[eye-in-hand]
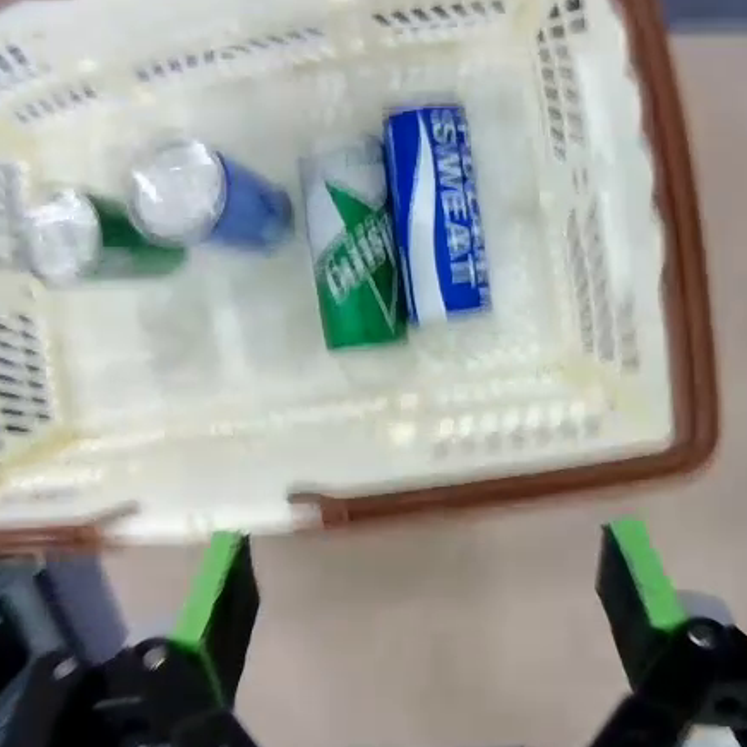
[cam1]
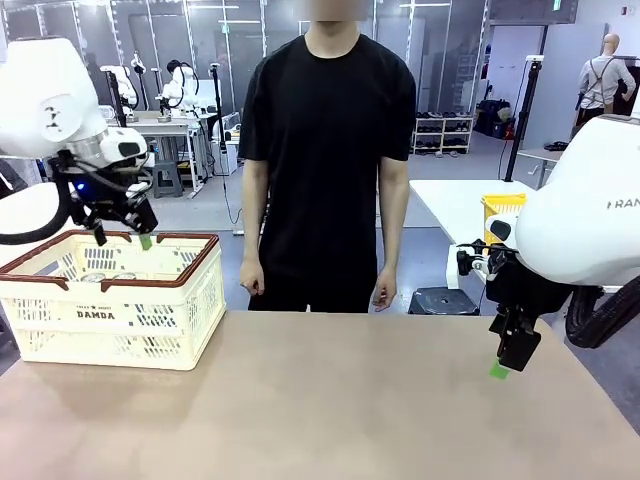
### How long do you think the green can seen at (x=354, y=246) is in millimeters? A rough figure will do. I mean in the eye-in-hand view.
Somewhere around 119 millimeters.

